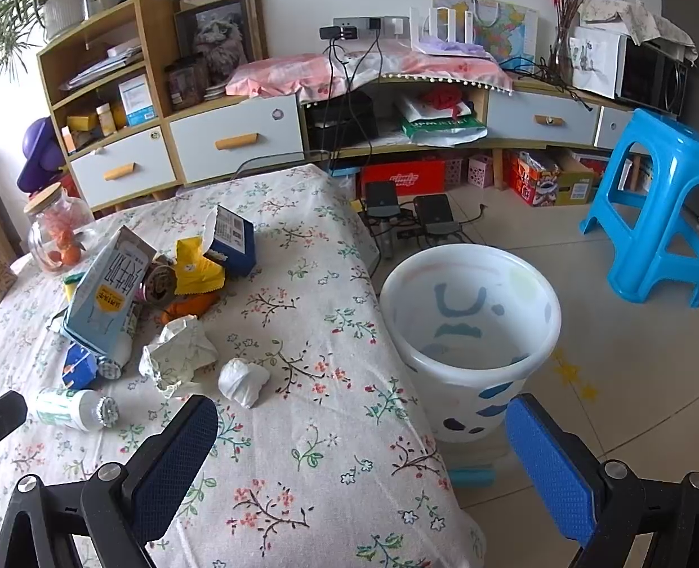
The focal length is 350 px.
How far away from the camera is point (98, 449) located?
8.57 inches

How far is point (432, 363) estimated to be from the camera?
28.1 centimetres

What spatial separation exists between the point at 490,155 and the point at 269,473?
1.179 m

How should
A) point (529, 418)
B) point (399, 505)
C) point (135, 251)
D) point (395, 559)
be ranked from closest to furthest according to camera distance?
point (529, 418), point (395, 559), point (399, 505), point (135, 251)

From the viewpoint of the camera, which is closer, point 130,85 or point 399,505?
point 399,505

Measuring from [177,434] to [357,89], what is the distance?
3.233ft

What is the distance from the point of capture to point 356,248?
1.329 ft

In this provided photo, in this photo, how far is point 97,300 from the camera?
0.249 m

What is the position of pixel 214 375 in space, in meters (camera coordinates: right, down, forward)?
(-0.116, 0.077, 0.275)

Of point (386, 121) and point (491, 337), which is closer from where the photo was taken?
point (491, 337)

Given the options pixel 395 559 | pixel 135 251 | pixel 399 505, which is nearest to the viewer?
pixel 395 559

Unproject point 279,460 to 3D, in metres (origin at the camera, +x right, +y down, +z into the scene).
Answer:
(-0.049, 0.120, 0.214)

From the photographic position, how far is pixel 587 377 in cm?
56.1

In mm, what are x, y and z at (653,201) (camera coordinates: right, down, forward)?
(728, -211, 578)

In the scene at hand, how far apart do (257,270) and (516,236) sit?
0.817 metres

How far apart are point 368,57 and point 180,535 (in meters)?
1.055

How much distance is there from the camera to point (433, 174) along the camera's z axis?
1090 millimetres

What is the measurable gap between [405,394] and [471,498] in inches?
13.38

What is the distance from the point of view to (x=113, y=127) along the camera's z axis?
834 millimetres

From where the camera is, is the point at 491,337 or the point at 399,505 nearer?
the point at 399,505

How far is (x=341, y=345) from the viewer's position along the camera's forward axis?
0.943 ft

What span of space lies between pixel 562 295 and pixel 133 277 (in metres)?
0.856

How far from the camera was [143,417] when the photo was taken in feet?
0.802
